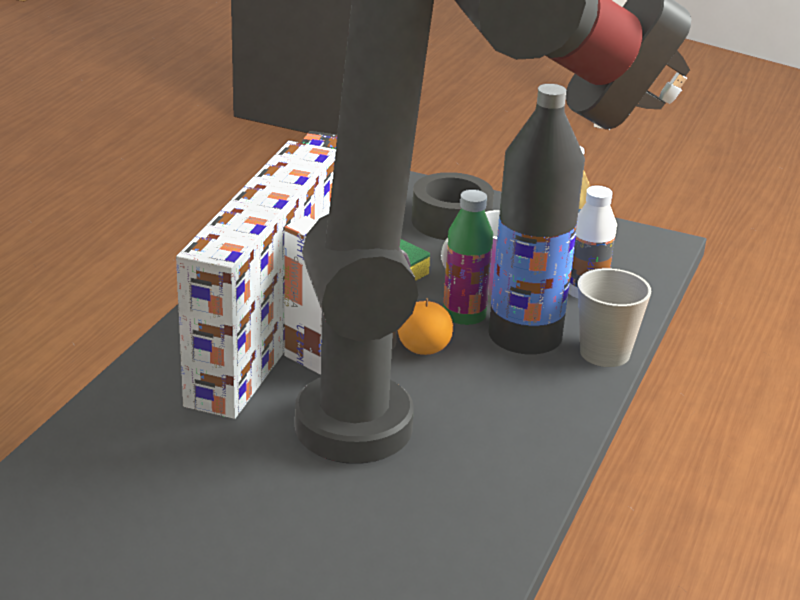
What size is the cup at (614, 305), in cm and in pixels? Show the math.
True span ≈ 11.3 cm
Opposite edges: (614, 269), (614, 366)
Span in the image = 366 - 269 = 97 px
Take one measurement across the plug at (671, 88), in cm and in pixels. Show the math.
True span ≈ 2.9 cm
Opposite edges: (663, 100), (681, 75)
Span in the image = sqrt((681 - 663)^2 + (100 - 75)^2) = 31 px
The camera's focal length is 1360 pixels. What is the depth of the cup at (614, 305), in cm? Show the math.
Distance = focal length * true span / span in the image = 1360 * 11.3 / 97 = 158.4 cm
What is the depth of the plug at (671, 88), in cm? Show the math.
Distance = focal length * true span / span in the image = 1360 * 2.9 / 31 = 127.2 cm
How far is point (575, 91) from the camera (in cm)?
128.1
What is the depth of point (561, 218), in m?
1.490
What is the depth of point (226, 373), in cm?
141.7
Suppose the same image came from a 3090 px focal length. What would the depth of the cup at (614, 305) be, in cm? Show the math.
Distance = focal length * true span / span in the image = 3090 * 11.3 / 97 = 360.0 cm
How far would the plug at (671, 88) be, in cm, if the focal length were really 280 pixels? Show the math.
Distance = focal length * true span / span in the image = 280 * 2.9 / 31 = 26.2 cm
